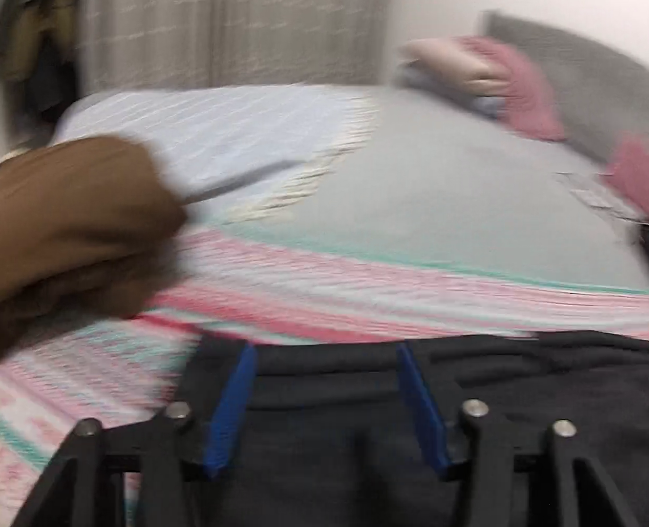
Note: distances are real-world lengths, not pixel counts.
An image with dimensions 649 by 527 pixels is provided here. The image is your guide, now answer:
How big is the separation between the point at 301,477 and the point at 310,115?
2.451ft

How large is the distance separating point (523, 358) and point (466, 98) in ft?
4.49

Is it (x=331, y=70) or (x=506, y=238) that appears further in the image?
(x=331, y=70)

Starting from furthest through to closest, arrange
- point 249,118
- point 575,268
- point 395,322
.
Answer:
point 249,118, point 575,268, point 395,322

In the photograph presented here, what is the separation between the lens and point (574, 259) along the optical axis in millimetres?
409

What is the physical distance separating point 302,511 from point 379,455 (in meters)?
0.06

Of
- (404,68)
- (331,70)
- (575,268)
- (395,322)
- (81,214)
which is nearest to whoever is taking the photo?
(81,214)

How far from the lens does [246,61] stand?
5.506 feet

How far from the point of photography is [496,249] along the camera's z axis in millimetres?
384

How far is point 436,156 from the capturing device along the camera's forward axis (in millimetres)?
637

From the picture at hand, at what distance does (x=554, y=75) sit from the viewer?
3.761 ft

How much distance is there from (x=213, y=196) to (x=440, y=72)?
1.32 metres

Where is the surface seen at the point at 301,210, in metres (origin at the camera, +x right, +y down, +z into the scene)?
(-0.029, -0.066, 0.400)

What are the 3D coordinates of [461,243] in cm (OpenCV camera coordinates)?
(17.3, -2.7, 38.3)

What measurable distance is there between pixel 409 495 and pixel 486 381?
0.12 m

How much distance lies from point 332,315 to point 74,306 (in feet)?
0.80

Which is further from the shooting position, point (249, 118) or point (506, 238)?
point (249, 118)

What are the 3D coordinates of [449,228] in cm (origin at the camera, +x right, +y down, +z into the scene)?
(16.7, -4.8, 40.9)

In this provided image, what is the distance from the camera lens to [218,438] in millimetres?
72

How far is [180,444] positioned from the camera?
0.06 metres

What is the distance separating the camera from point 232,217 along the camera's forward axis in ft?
1.22

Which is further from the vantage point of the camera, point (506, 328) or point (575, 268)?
point (575, 268)

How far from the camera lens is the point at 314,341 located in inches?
9.77
